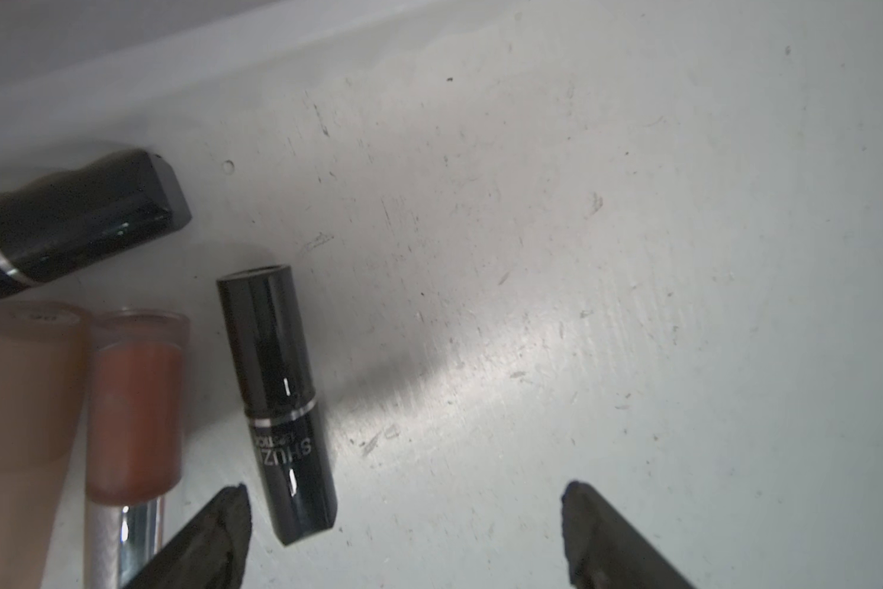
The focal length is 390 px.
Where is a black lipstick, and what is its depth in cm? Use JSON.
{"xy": [255, 293], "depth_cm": 10.6}
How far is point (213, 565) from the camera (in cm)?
7.4
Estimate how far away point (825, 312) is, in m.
0.170
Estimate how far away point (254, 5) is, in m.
0.113
